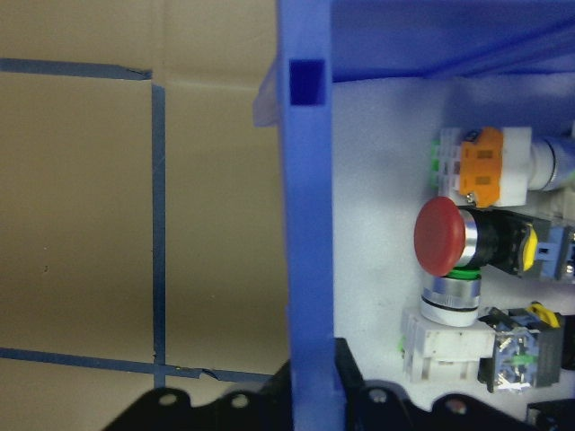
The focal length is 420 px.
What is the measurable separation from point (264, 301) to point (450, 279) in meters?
0.160

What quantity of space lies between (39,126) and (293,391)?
0.310 m

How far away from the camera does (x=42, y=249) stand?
340 mm

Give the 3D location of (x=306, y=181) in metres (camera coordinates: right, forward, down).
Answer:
(0.004, 0.098, -0.008)

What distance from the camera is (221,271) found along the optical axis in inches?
13.19

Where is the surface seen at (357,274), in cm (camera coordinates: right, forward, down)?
(3.9, 24.8, 3.6)

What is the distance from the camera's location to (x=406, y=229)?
0.247 m

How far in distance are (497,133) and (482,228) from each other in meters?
0.049

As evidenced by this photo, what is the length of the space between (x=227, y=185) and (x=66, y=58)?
153 millimetres

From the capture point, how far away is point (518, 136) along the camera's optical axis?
8.19 inches

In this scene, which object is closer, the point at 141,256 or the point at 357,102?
the point at 357,102

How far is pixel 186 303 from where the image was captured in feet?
1.122

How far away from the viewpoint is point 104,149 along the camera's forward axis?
1.054ft

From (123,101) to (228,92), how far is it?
81mm

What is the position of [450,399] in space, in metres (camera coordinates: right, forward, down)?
(0.043, 0.111, 0.050)

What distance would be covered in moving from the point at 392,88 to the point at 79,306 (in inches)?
11.82

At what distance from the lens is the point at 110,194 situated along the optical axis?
1.076 ft

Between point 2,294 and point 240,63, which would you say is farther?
point 2,294

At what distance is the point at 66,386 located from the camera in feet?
1.193

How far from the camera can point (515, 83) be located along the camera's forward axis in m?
0.234

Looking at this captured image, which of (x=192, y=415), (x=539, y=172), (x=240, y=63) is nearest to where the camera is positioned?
(x=192, y=415)

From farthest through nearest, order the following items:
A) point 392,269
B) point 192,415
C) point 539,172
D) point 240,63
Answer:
point 240,63
point 392,269
point 539,172
point 192,415
